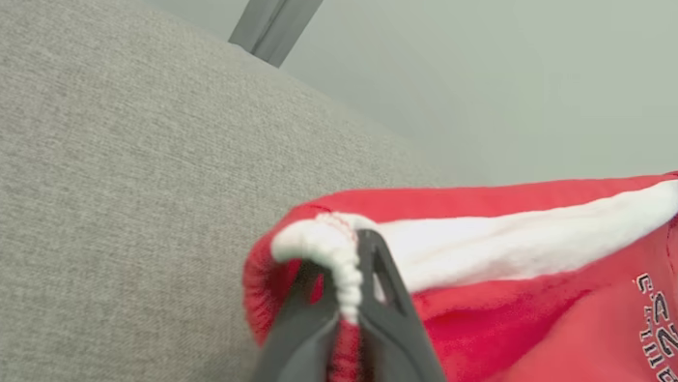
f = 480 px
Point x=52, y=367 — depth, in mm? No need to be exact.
Roughly 111 millimetres from the viewpoint.

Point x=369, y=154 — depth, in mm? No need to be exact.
Roughly 307 millimetres from the viewpoint.

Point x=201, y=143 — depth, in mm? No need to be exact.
Roughly 205 millimetres from the viewpoint.

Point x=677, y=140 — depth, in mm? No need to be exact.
Roughly 883 millimetres from the viewpoint.

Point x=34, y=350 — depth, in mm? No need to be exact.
Roughly 111 millimetres from the viewpoint.

